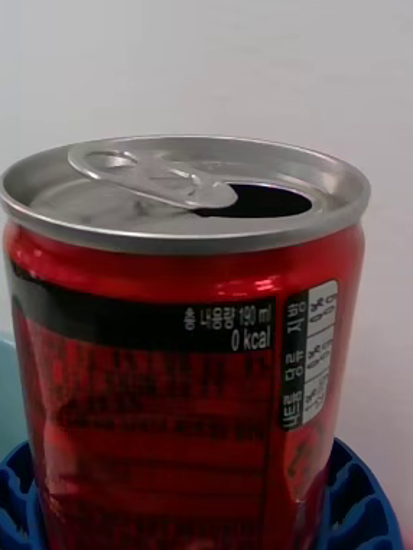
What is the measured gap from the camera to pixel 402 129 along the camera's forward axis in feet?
0.544

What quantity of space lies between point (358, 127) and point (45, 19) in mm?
127

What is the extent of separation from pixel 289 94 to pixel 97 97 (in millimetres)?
76

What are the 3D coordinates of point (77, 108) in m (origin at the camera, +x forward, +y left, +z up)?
(0.217, 0.050, 0.065)

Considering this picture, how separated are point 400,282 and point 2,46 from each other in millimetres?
179

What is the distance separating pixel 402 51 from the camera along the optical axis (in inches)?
6.27

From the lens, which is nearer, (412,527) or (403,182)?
(403,182)

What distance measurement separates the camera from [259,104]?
0.183 m

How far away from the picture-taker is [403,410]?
0.195 m

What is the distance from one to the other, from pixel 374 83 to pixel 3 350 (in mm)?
205

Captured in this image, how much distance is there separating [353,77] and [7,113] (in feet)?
0.474

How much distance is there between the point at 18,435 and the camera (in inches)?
11.24

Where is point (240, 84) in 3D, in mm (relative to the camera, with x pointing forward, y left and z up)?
(184, -11, 62)

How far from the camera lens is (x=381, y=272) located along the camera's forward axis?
18.2 centimetres

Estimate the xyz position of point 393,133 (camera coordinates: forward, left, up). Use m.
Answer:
(0.167, -0.055, 0.042)

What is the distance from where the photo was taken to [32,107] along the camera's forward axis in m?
0.227

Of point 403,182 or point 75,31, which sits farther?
point 75,31

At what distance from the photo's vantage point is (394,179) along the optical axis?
17.1 centimetres

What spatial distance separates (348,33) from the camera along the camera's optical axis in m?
0.164

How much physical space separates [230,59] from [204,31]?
0.013 m
